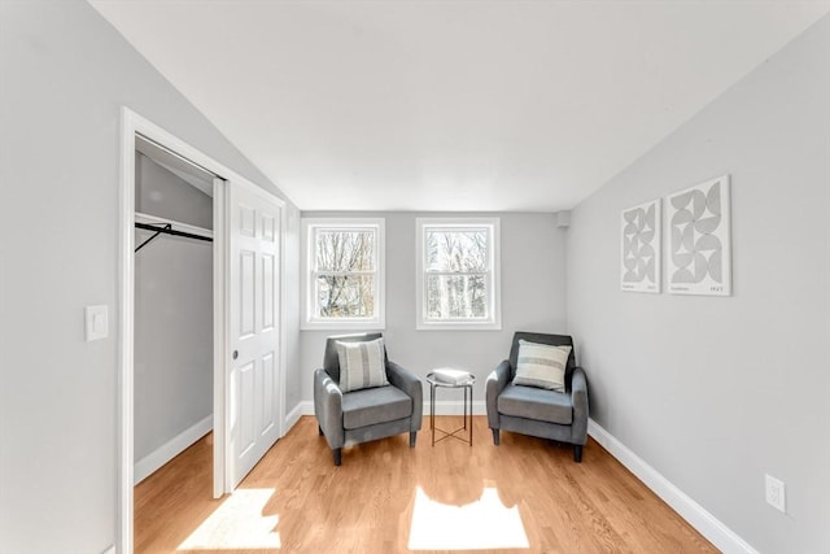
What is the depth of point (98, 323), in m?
1.367
